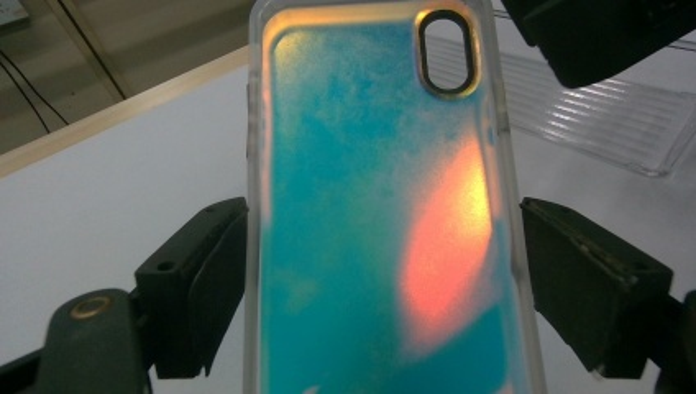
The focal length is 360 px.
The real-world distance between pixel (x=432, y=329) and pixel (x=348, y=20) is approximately 3 in.
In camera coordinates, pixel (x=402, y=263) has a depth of 3 in.
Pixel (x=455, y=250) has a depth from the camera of 3 in.
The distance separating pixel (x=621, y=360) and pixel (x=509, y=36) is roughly 14 in.
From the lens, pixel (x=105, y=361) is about 2 in away.
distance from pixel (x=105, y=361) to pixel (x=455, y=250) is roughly 3 in
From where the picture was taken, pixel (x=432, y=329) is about 3 in away.
